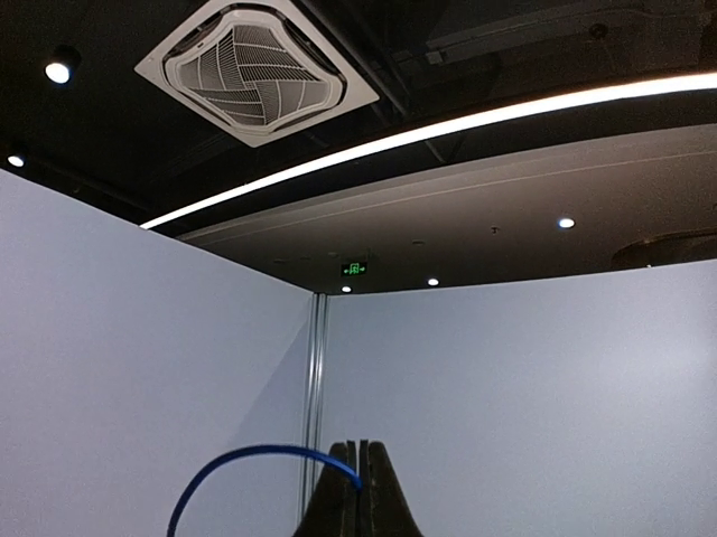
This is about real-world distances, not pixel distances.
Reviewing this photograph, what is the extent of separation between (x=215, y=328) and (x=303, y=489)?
0.456m

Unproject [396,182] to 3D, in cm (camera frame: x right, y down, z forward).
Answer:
(27.9, -55.8, 258.5)

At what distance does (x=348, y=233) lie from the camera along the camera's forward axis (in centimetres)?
333.1

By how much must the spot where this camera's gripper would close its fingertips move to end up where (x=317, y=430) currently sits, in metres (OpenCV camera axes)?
(-0.090, 0.344, 0.753)

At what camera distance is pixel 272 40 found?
148.9 centimetres

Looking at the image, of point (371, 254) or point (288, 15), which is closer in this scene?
point (288, 15)

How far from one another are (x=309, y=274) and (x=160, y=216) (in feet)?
6.099

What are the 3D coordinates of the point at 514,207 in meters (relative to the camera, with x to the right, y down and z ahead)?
(1.157, -0.409, 2.596)

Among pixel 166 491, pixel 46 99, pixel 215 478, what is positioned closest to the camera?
pixel 166 491

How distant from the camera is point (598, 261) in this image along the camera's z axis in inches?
128.71

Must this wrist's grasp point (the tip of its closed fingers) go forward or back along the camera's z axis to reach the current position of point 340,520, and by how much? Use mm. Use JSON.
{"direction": "back", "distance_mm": 32}

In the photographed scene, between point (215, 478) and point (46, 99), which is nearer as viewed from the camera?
point (215, 478)

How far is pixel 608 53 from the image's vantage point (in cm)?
162.3

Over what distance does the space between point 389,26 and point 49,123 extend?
2761 millimetres

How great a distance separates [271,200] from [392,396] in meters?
2.720

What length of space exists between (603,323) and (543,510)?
36.4cm

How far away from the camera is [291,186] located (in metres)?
3.169

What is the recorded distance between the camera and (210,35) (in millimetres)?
1438

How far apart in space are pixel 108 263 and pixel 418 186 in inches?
88.27

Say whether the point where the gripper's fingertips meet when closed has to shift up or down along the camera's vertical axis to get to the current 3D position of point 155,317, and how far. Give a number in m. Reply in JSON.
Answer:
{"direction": "down", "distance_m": 0.036}

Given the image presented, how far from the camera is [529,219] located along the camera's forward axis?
2733 mm

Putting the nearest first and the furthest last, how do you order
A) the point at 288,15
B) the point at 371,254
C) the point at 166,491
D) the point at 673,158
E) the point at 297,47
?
the point at 166,491 → the point at 288,15 → the point at 297,47 → the point at 673,158 → the point at 371,254

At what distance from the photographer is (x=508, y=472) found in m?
0.603

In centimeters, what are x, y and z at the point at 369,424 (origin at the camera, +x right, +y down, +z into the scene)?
(3.0, 35.3, 78.7)

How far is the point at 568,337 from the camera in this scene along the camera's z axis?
62.5 cm

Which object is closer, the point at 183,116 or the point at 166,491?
the point at 166,491

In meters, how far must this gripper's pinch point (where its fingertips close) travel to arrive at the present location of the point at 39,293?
0.540
